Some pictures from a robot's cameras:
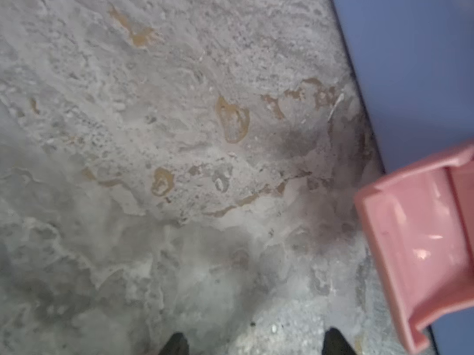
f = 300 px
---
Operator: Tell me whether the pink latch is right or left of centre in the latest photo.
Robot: right
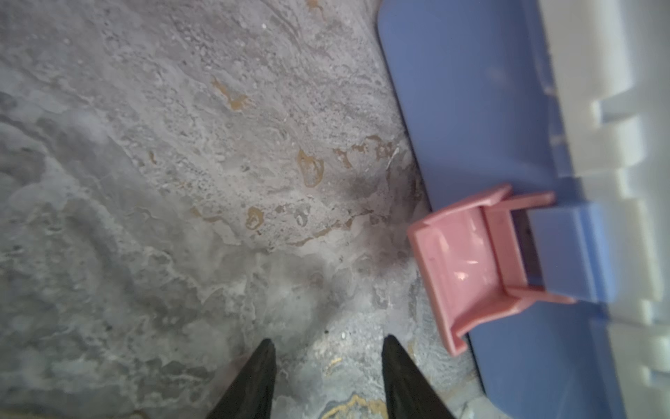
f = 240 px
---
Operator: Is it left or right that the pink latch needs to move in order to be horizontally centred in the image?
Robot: left
